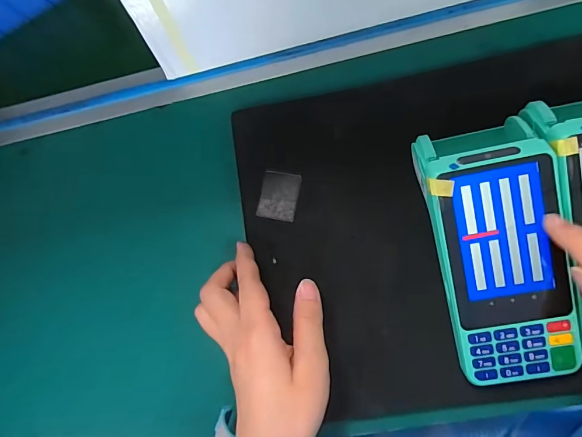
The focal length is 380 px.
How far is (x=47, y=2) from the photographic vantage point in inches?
15.39

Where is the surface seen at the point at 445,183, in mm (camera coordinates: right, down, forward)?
(94, -21, 222)

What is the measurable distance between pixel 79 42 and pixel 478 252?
0.452 metres

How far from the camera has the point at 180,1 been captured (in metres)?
0.303

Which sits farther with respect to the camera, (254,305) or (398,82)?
(398,82)

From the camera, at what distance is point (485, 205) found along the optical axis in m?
0.220

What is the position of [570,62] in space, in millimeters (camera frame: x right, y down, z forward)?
(214, -119, 269)

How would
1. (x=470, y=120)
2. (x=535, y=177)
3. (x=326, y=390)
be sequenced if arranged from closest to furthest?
(x=535, y=177)
(x=326, y=390)
(x=470, y=120)

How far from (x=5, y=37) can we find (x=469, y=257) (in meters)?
0.459

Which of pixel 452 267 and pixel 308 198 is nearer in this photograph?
pixel 452 267

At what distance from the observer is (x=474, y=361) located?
231mm

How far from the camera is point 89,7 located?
1.405ft

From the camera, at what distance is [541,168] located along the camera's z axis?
21.2 centimetres

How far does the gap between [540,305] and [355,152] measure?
6.63 inches

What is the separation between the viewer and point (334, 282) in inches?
11.01

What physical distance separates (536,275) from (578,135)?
0.087m

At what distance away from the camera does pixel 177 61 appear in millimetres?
338

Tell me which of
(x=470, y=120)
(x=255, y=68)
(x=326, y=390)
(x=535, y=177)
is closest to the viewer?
(x=535, y=177)

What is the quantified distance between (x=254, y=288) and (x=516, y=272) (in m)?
0.169

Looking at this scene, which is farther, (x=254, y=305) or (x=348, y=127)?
(x=348, y=127)

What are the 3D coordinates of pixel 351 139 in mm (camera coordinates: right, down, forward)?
(49, -63, 302)

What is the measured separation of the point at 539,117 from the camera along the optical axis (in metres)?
0.234

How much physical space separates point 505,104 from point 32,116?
0.412m
